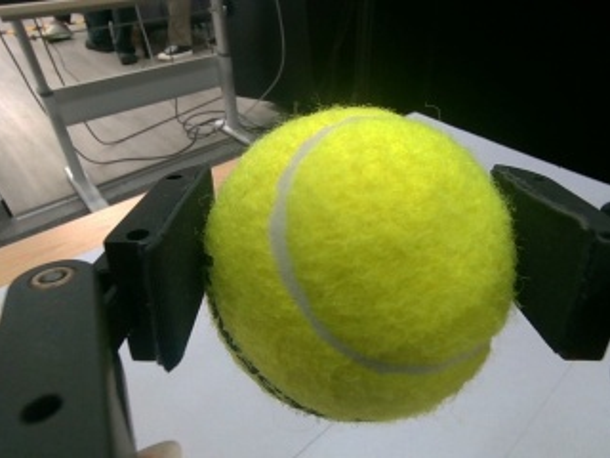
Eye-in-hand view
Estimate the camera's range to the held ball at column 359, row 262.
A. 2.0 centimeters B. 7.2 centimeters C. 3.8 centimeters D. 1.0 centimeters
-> B.
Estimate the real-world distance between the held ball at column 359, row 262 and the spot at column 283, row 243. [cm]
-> 1.5 centimeters
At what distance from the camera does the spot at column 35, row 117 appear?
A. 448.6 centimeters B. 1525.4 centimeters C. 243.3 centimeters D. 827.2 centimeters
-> C.
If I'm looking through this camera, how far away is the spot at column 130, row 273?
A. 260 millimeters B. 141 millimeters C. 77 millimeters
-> C.
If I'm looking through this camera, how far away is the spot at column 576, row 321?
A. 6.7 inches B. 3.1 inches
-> B.
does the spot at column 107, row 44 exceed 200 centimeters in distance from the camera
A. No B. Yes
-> B.
